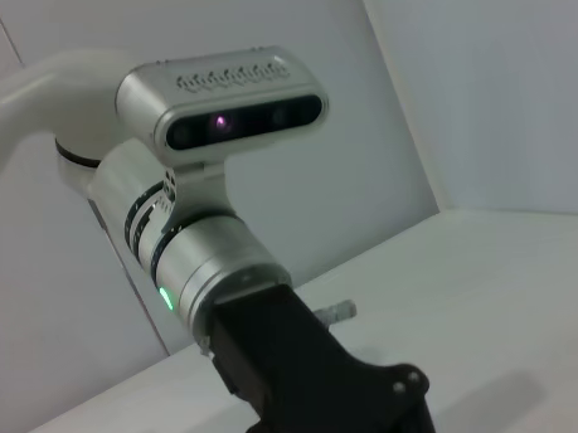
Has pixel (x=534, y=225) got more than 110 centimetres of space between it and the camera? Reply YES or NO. NO.
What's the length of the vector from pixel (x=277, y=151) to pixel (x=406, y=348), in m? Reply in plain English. The vector from pixel (x=277, y=151) to pixel (x=406, y=348) has a length of 0.351 metres.
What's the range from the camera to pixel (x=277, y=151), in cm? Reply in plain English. The range from the camera to pixel (x=277, y=151) is 90.4 centimetres.
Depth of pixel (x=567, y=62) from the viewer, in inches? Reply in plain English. Pixel (x=567, y=62) sits 26.1 inches from the camera.
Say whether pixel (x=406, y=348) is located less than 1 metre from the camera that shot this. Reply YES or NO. YES.
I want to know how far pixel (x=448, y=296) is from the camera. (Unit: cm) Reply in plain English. The z-distance from the camera to pixel (x=448, y=296) is 70.0 centimetres.
